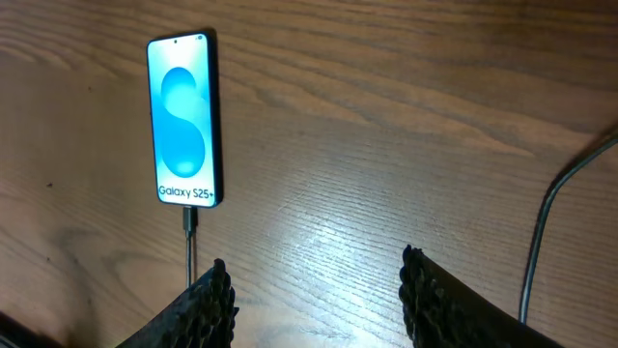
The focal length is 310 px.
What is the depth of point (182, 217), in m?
0.316
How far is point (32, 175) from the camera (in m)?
0.396
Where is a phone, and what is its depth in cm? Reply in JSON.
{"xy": [183, 75], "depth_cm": 28.0}
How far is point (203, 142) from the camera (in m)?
0.282
